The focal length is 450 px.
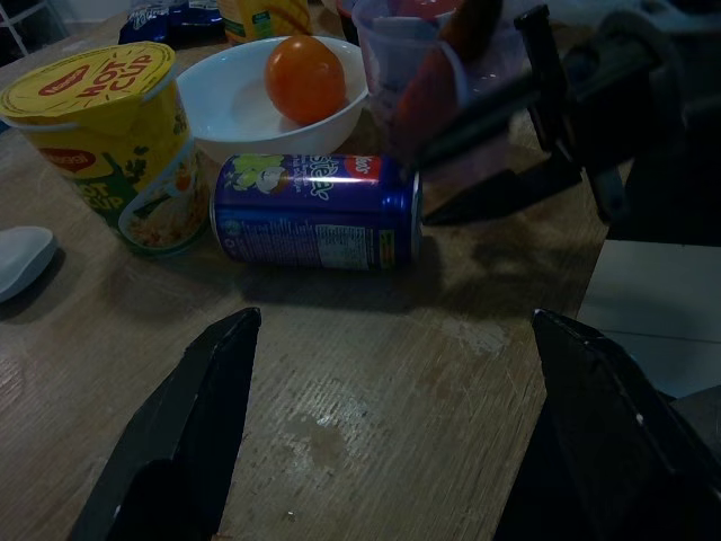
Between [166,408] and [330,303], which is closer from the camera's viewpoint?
[166,408]

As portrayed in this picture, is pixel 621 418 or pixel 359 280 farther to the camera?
pixel 359 280

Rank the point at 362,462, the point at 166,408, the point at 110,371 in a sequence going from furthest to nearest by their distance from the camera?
the point at 110,371 → the point at 362,462 → the point at 166,408

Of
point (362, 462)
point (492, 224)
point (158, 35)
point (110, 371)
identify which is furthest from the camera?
point (158, 35)

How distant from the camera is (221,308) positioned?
0.27m

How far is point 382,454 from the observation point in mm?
205

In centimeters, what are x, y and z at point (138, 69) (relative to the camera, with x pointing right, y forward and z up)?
(-12.4, 24.3, 11.1)

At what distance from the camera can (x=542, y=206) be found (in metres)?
0.30

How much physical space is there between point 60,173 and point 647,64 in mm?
296

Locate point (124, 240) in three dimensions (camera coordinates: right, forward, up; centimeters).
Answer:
(-15.8, 29.4, 2.1)

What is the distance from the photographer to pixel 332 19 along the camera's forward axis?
0.54 m

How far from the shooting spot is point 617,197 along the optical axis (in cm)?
21.3

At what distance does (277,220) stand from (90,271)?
5.94 inches

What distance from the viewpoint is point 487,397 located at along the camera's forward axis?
219mm

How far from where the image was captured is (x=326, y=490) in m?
0.20

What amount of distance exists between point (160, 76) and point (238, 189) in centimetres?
7.1

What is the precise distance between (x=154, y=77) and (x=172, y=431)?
0.23 metres

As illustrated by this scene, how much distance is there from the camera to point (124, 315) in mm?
272

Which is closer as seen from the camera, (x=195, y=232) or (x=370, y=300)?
(x=370, y=300)

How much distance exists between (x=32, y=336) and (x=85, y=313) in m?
0.03

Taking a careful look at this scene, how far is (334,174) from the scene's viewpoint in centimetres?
23.9

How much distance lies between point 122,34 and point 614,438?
63.6cm

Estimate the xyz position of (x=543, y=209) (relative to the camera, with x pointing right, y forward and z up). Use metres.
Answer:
(0.121, 0.302, 0.043)
